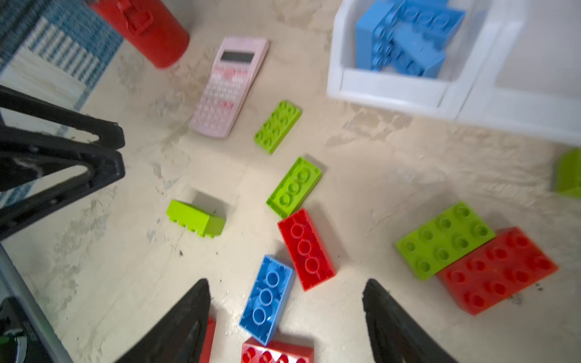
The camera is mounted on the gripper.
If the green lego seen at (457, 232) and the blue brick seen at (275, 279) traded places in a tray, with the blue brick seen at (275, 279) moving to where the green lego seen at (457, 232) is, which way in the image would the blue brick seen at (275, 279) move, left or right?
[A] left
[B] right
[B] right
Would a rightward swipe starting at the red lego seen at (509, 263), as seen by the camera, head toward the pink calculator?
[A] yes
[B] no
[B] no
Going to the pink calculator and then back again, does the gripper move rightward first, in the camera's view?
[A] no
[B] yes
[A] no
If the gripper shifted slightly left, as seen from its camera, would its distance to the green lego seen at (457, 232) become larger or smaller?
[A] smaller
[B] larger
[B] larger
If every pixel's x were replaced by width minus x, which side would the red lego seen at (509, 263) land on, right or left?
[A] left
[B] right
[A] left
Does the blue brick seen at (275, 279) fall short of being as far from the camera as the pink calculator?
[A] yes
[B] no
[A] yes
